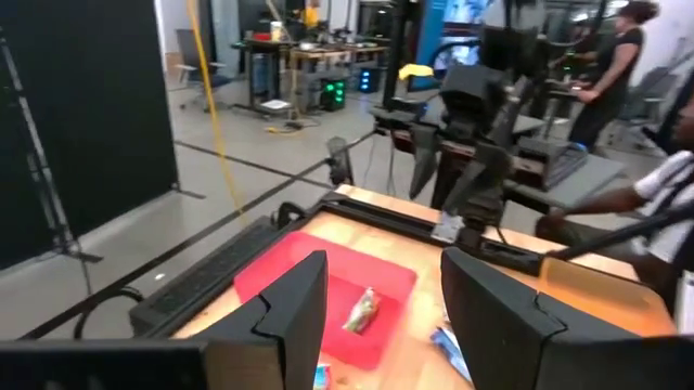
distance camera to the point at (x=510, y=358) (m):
0.07
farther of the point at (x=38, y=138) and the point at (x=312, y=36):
point at (x=312, y=36)
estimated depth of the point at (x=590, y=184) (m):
1.08
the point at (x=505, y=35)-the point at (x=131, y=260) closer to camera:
point at (x=505, y=35)
